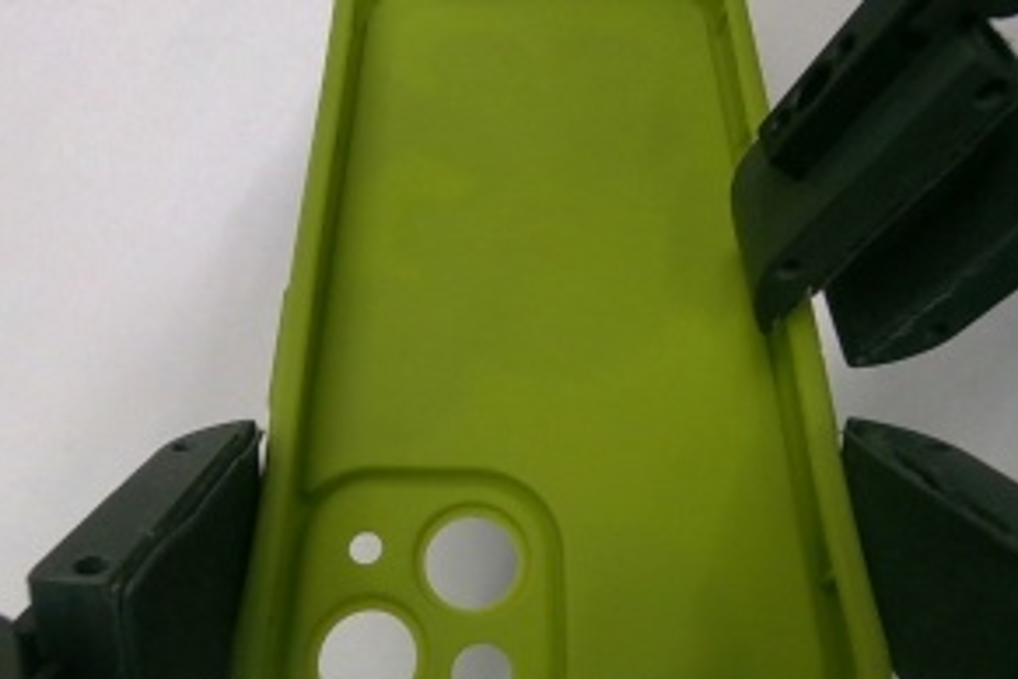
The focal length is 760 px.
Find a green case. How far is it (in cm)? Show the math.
Location: (540, 386)
Opposite edges: (274, 399), (827, 399)
Size in the image = 827 - 274 = 553 px
Actual size ≈ 6.7 cm
Depth = focal length · actual size / size in the image = 760 · 6.7 / 553 = 9.2 cm
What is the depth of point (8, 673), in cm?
5.8
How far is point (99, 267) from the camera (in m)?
0.228
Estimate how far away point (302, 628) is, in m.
0.086
